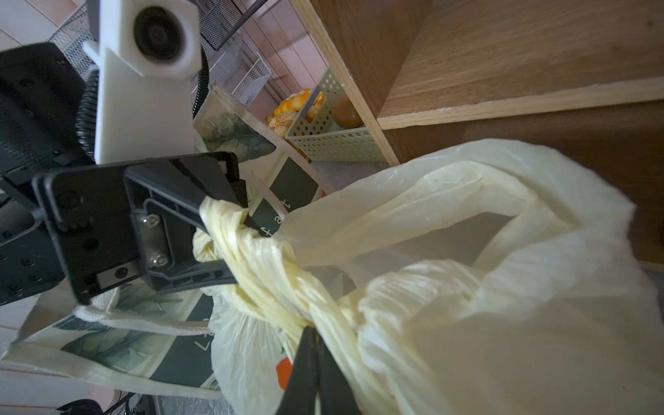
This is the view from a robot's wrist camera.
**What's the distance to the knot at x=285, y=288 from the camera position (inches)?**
3.2

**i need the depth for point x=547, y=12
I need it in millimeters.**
140

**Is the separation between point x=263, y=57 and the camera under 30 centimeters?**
Nope.

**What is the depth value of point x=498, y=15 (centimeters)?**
16.1

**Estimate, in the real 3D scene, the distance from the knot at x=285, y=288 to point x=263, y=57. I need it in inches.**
28.6

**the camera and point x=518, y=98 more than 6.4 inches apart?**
Nope.

